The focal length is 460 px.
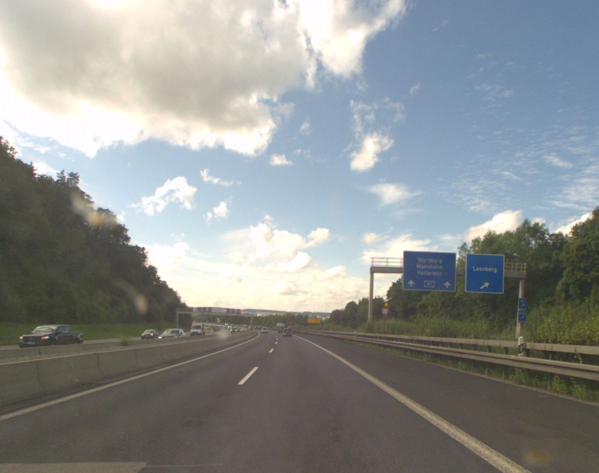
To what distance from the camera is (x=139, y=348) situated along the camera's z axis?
68.5 ft

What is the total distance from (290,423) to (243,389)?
4567 millimetres

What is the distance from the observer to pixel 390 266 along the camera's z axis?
48856mm

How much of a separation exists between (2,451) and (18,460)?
0.60m

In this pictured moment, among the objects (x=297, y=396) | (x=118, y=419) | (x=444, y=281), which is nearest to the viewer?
(x=118, y=419)

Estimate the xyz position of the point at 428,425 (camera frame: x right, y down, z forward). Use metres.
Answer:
(2.03, 2.90, 6.76)

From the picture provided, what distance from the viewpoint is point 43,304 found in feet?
259

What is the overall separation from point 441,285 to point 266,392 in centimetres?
3975

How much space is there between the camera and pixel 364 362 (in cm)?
1963

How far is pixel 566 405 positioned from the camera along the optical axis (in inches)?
328

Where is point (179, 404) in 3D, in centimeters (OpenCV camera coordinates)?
(-244, 338, 898)

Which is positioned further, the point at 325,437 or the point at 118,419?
the point at 118,419

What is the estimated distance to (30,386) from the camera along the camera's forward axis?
10.3 m

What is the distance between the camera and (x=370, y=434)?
6147 mm

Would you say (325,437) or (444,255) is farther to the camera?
(444,255)

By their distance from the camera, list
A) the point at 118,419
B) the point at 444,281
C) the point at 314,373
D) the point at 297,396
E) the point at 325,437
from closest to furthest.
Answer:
the point at 325,437
the point at 118,419
the point at 297,396
the point at 314,373
the point at 444,281

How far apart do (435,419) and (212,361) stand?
15.8 meters

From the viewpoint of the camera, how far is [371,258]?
48878mm

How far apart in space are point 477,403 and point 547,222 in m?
55.5

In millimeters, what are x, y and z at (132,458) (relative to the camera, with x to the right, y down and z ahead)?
(-2019, 2629, 5179)

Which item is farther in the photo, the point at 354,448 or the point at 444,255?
the point at 444,255

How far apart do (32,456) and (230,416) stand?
10.5ft

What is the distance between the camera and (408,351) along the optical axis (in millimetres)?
25754
